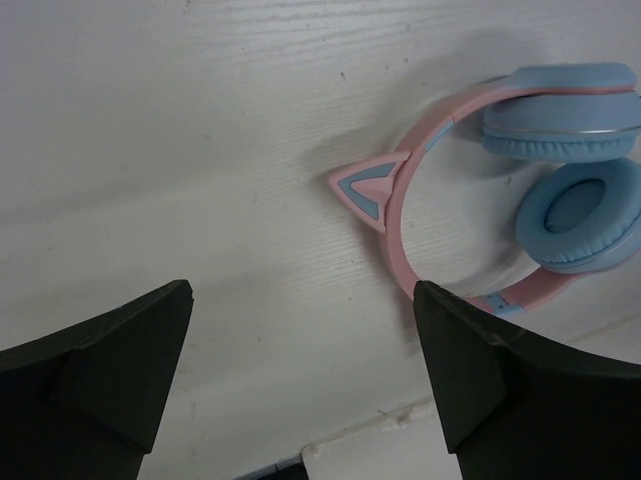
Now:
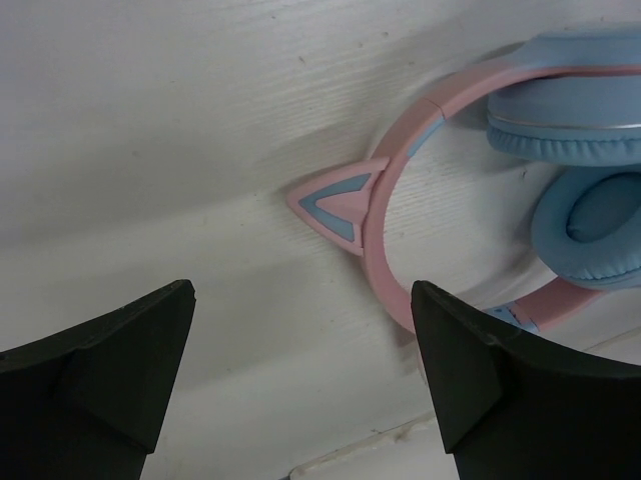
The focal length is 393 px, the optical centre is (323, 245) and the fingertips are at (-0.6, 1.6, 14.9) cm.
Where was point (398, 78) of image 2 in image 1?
[414, 95]
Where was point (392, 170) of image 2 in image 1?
[412, 161]
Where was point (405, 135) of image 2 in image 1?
[423, 134]
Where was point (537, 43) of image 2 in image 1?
[521, 72]
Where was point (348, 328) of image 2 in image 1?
[363, 306]
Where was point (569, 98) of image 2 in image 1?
[546, 110]
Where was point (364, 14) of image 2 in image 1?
[391, 44]
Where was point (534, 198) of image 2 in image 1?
[517, 202]
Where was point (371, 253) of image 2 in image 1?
[391, 232]
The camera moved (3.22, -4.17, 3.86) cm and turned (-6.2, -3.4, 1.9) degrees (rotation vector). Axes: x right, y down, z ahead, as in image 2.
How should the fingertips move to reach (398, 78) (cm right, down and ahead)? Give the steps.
Same point in image 1: (414, 95)
Lens distortion: small
Corrected for the turn = (414, 95) rotated by (6.2, 3.4, -1.9) degrees = (438, 37)
Parallax in y = 37 - 78 = -41 px
Pixels from centre = 37 - 245 = -208 px
Depth = (focal length × move down - pixels from centre × move ahead) / parallax = (393 × (-4.17) - (-208) × 3.86) / (-41) = (-1638.81 - (-802.88)) / (-41) = -835.93 / (-41) = 20.4 cm
Right of the camera ≈ 4.0 cm
Down from the camera ≈ -8.8 cm
Offset = (right, down, depth) - fingertips = (4.0, -8.8, 20.4) - (-0.6, 1.6, 14.9) = (4.6, -10.4, 5.5) cm
Is that point where the fingertips would close? no
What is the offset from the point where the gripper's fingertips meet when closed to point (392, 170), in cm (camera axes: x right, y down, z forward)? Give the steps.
Same point in image 1: (412, 161)
Lens distortion: small
Corrected for the turn = (412, 161) rotated by (6.2, 3.4, -1.9) degrees = (436, 110)
Parallax in y = 110 - 170 = -60 px
Pixels from centre = 110 - 245 = -135 px
Depth = (focal length × move down - pixels from centre × move ahead) / parallax = (393 × (-4.17) - (-135) × 3.86) / (-60) = (-1638.81 - (-521.1)) / (-60) = -1117.71 / (-60) = 18.6 cm
Right of the camera = (x - centre x) × depth / focal length = (392 - 323) × 18.6 / 393 = 3.3 cm
Down from the camera = (y - centre y) × depth / focal length = (170 - 245) × 18.6 / 393 = -3.5 cm
Offset = (right, down, depth) - fingertips = (3.3, -3.5, 18.6) - (-0.6, 1.6, 14.9) = (3.9, -5.1, 3.7) cm
Is that point where the fingertips would close? no
